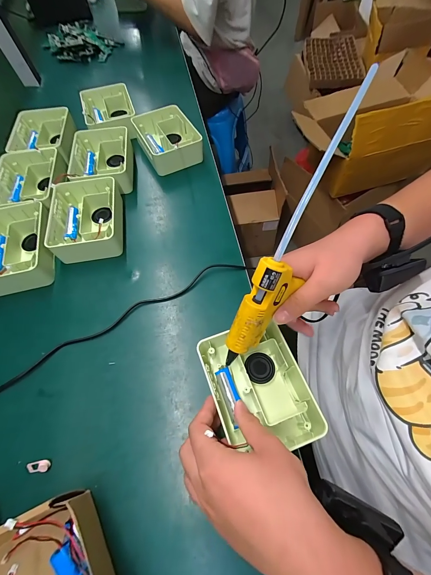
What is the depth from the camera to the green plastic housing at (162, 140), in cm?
54.7
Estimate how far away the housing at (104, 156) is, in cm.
51.8
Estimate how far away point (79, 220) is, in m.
0.425
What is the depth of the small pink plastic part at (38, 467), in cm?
29.9
